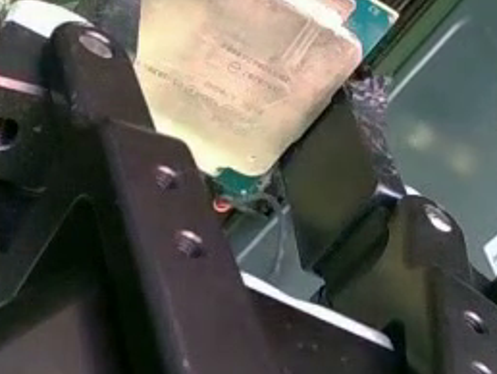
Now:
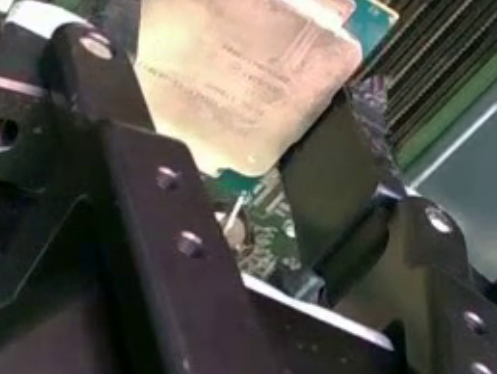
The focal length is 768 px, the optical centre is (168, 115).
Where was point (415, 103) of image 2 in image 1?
hidden
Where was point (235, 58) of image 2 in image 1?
moved
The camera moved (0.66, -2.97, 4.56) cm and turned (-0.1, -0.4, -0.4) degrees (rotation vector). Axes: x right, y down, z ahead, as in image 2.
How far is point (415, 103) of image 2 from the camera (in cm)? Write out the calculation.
Same point in image 1: hidden, so can't triangulate
Depth by eye: about 24.9 cm
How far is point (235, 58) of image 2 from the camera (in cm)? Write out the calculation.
Same point in image 1: it moved, so can't triangulate
Depth by eye: about 14.4 cm
